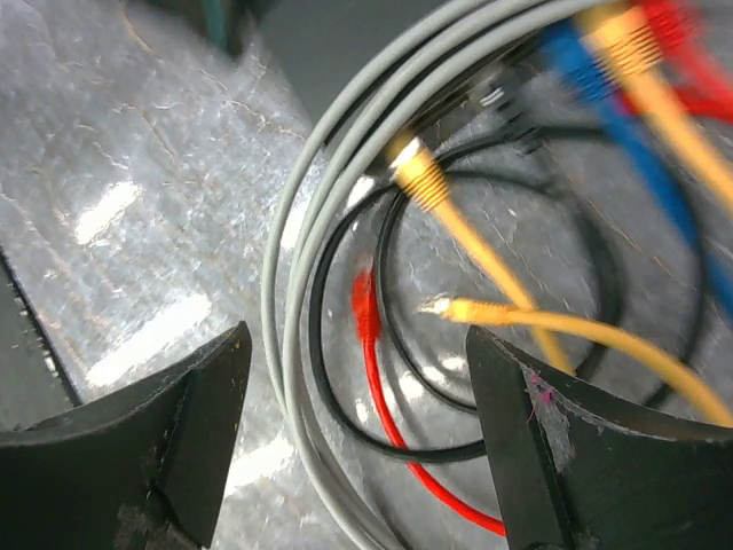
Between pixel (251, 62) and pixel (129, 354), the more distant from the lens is pixel (129, 354).
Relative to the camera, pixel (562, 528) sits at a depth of 8 cm.
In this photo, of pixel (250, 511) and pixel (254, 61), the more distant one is pixel (250, 511).
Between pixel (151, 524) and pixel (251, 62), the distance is 22 cm.
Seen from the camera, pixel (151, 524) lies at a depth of 8 cm.
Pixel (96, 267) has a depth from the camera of 29 cm.
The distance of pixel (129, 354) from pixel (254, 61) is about 19 cm.
